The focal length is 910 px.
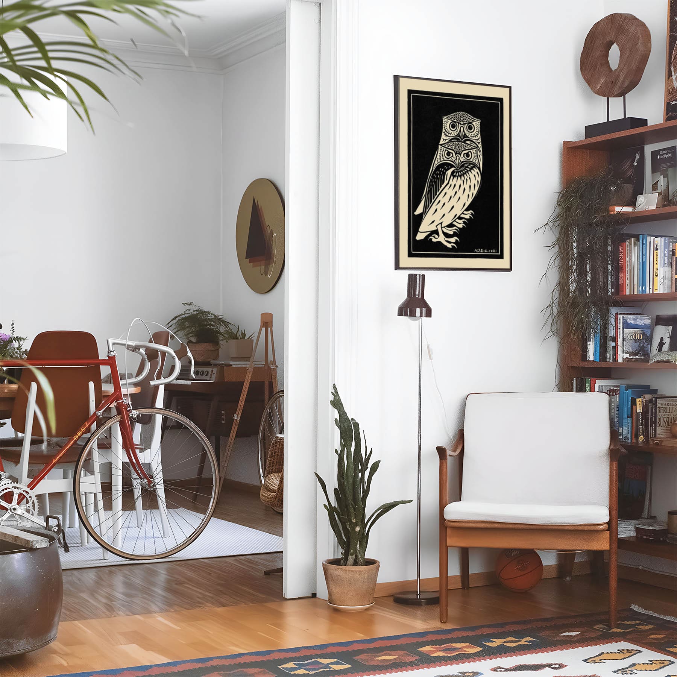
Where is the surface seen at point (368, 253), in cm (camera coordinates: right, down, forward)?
(12, -34, 362)

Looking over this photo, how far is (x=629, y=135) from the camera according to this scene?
12.5 feet

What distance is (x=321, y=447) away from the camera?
361 cm

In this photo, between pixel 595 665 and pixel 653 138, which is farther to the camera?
pixel 653 138

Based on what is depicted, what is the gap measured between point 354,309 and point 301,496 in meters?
0.77

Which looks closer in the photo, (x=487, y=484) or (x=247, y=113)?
(x=487, y=484)

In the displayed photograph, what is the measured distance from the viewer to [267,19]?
6090 millimetres

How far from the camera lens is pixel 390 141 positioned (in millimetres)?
3668

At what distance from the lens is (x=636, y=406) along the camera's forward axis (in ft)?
12.3

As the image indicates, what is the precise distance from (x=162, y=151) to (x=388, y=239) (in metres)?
3.71

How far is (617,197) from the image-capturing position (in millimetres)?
3898

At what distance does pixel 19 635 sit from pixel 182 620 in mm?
707

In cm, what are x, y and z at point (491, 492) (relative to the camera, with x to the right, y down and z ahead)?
(60, 60, 356)

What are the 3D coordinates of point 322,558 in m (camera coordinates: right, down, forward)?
(-0.06, 0.87, 3.59)

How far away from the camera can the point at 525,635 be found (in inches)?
120

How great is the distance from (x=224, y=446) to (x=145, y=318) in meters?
1.13

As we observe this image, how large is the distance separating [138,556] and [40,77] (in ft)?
11.7

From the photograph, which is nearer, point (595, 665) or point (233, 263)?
point (595, 665)

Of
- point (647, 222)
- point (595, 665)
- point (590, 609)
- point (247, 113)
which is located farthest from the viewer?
point (247, 113)

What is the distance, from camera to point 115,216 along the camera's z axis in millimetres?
6723

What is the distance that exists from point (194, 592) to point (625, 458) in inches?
75.0

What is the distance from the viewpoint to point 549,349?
404 centimetres

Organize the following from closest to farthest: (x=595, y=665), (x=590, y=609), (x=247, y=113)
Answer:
(x=595, y=665) < (x=590, y=609) < (x=247, y=113)
